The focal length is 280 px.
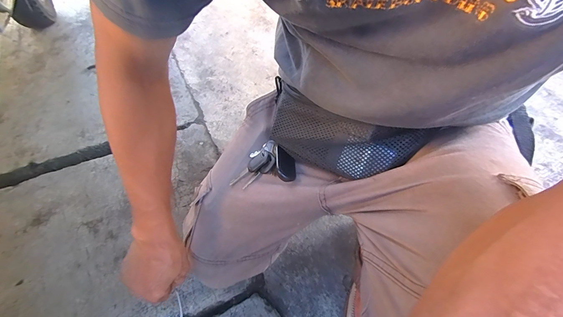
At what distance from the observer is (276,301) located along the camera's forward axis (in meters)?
0.53

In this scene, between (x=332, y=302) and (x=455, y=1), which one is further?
(x=332, y=302)

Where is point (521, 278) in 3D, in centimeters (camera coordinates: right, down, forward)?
(10.0, 5.0, 11.5)

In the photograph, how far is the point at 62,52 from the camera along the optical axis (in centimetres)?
108.9

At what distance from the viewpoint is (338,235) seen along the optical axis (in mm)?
613

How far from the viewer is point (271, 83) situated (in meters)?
0.94

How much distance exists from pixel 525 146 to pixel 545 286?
11.39 inches

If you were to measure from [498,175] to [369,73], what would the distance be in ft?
0.46

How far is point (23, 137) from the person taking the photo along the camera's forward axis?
2.635ft

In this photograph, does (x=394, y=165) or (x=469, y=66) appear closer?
(x=469, y=66)

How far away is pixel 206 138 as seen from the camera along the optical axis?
79.5 cm

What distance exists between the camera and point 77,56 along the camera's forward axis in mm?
1052

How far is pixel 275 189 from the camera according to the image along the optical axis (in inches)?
14.71

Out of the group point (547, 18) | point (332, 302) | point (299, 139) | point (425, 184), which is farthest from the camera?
point (332, 302)

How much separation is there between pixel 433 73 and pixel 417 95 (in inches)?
0.73

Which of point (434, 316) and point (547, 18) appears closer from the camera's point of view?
point (434, 316)

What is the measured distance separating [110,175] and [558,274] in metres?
0.81

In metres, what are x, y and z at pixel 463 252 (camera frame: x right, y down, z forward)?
(0.097, 0.050, 0.148)

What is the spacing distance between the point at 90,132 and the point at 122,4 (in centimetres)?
74.1

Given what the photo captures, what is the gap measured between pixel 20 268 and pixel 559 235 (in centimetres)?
81.7

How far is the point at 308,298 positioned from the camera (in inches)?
20.89

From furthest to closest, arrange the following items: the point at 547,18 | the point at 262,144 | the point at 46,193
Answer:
the point at 46,193, the point at 262,144, the point at 547,18

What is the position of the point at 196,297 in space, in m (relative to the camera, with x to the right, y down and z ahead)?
(-0.163, 0.266, 0.532)
